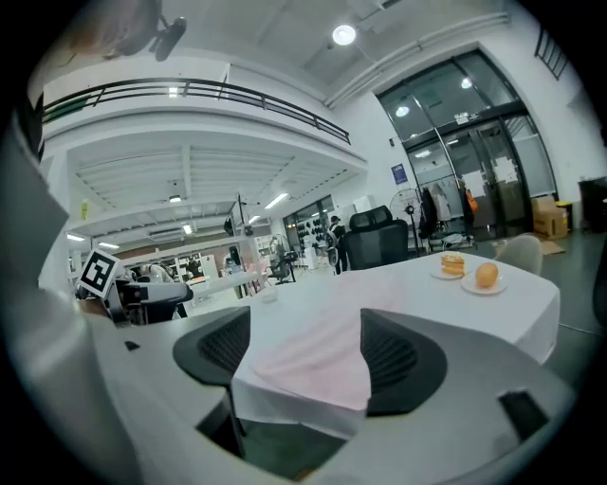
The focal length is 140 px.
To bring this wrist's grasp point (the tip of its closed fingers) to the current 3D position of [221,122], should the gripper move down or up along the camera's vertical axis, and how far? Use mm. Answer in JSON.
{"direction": "up", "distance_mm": 1416}

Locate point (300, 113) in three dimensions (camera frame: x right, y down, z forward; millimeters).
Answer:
(-96, -2705, 2514)

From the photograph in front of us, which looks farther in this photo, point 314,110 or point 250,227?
point 314,110

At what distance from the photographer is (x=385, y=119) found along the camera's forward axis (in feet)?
9.133

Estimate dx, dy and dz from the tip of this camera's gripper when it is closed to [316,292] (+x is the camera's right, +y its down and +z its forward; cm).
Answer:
(6.3, 21.0, 55.0)

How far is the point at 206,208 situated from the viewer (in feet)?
4.885

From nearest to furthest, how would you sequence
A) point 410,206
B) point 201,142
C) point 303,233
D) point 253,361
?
1. point 253,361
2. point 201,142
3. point 410,206
4. point 303,233

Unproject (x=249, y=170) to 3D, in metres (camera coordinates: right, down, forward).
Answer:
(-1.133, -1.400, 2.688)

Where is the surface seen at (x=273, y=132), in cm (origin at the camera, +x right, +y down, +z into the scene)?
(-43.8, -149.3, 172.4)

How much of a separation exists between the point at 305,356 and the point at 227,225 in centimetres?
202.8

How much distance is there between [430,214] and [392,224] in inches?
102.78

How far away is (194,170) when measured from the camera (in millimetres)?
1997

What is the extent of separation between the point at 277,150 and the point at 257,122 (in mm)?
503

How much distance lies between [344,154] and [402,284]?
3.146 metres

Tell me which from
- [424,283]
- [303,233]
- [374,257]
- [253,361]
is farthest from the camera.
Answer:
[303,233]

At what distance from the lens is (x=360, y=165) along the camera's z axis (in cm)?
329.2

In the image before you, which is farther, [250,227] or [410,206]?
[410,206]

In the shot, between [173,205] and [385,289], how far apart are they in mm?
1696

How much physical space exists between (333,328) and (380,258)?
82.9cm

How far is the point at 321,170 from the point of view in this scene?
353.0cm

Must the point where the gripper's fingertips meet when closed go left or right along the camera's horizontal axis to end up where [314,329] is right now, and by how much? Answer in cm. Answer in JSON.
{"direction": "right", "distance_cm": 3.6}

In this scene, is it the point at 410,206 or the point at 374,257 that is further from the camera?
the point at 410,206

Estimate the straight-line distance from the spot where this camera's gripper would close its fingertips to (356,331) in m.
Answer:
0.320

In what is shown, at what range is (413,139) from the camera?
2597 millimetres

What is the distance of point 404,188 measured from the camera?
292.2 cm

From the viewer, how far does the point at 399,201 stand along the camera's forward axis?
114.88 inches

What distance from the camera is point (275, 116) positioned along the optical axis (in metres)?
1.669
